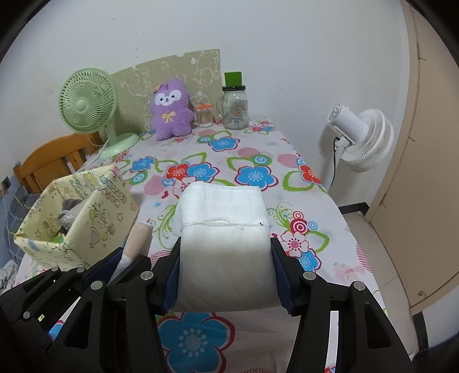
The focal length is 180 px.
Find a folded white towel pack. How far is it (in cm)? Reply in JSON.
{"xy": [226, 229], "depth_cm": 11.0}
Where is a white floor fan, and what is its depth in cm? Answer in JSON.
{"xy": [361, 138], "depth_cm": 50.6}
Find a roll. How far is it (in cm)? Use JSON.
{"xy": [137, 238], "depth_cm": 12.8}
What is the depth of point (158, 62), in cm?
46.9
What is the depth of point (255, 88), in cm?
57.5
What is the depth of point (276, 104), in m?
0.618
